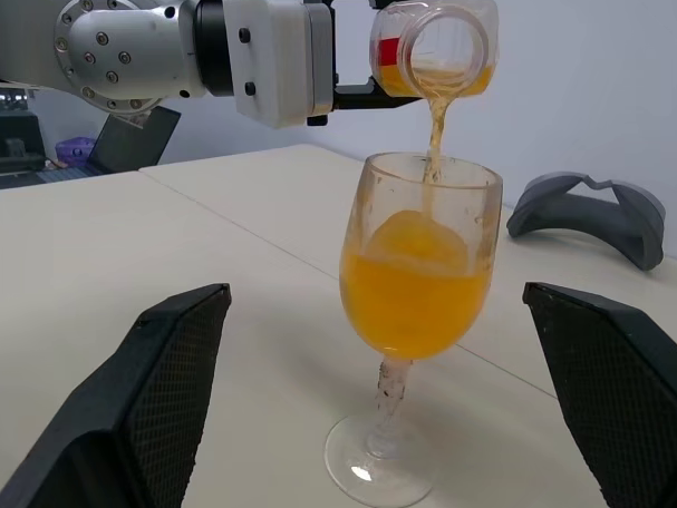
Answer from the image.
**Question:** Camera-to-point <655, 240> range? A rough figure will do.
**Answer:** The image puts point <655, 240> at a depth of 49 cm.

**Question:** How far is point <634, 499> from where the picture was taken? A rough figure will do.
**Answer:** From where the picture was taken, point <634, 499> is about 7 cm away.

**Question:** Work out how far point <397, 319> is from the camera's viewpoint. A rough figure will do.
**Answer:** The image puts point <397, 319> at a depth of 20 cm.

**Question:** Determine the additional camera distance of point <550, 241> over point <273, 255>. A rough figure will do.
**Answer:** Along the viewing axis, point <550, 241> lies beyond point <273, 255> by 10 cm.

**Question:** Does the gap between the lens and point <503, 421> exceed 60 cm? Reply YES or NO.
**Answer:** NO

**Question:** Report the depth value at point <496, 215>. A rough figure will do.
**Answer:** Point <496, 215> lies at roughly 20 cm from the camera.

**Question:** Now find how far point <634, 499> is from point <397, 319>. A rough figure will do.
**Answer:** The actual distance between point <397, 319> and point <634, 499> is close to 13 cm.

